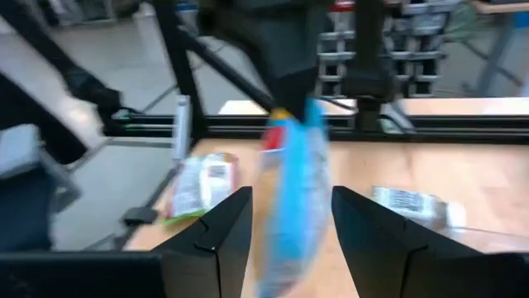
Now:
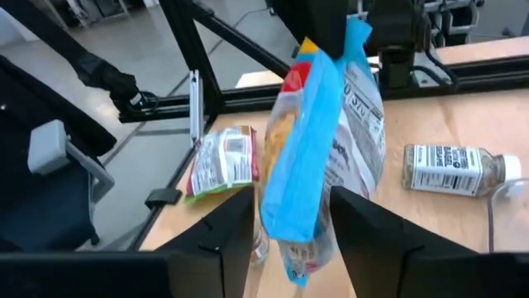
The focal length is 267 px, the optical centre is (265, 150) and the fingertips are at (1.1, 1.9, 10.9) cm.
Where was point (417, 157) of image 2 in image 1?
[378, 198]
